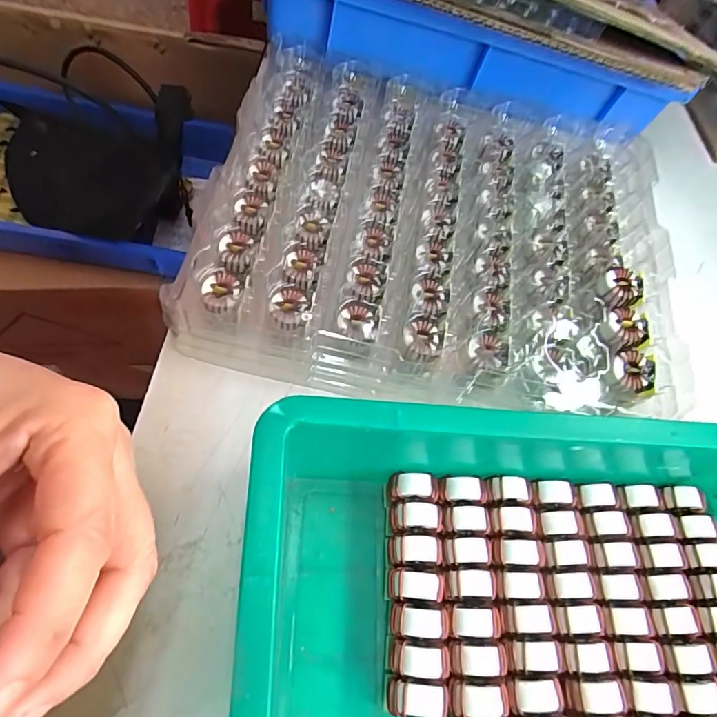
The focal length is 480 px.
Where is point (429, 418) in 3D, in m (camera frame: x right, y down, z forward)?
(0.031, 0.026, 0.207)

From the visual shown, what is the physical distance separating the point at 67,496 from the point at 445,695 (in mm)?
182

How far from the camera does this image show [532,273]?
320 mm

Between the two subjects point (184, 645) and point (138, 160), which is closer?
point (184, 645)

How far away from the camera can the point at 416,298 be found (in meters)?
0.297

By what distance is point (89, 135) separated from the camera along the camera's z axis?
0.631 m

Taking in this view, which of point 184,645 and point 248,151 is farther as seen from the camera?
point 248,151

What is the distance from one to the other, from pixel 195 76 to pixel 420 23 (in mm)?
395

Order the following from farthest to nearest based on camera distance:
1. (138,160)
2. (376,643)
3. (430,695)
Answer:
1. (138,160)
2. (376,643)
3. (430,695)

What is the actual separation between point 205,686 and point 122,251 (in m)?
0.503

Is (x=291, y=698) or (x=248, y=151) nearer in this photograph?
(x=291, y=698)

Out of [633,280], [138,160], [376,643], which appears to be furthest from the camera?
[138,160]

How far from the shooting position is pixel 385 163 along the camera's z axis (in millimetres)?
351

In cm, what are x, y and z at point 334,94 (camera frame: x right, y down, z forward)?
(-1.8, -20.1, 36.3)

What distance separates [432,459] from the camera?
0.237 metres

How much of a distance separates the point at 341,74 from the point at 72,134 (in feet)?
1.527

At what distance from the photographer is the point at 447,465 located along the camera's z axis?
0.242 m

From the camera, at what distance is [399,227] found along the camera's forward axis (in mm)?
321

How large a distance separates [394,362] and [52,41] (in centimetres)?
65.6

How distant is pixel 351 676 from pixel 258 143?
317 millimetres

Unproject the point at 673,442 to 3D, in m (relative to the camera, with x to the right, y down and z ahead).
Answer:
(0.148, 0.039, 0.224)

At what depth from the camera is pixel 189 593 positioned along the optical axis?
23.4cm

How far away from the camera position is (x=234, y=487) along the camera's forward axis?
255 millimetres
